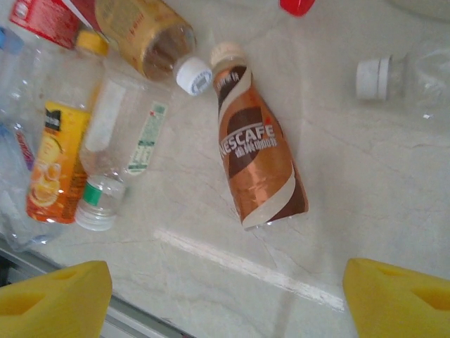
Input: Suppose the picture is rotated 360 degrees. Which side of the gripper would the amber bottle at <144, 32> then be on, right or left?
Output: left
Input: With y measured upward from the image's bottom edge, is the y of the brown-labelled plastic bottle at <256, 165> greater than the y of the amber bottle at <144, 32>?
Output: no
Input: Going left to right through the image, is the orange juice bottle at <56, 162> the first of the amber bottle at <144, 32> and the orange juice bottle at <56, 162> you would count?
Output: yes
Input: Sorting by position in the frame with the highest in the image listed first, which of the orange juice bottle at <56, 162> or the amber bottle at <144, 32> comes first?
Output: the amber bottle
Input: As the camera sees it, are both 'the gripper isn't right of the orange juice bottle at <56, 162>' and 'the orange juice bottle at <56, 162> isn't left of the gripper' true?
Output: no
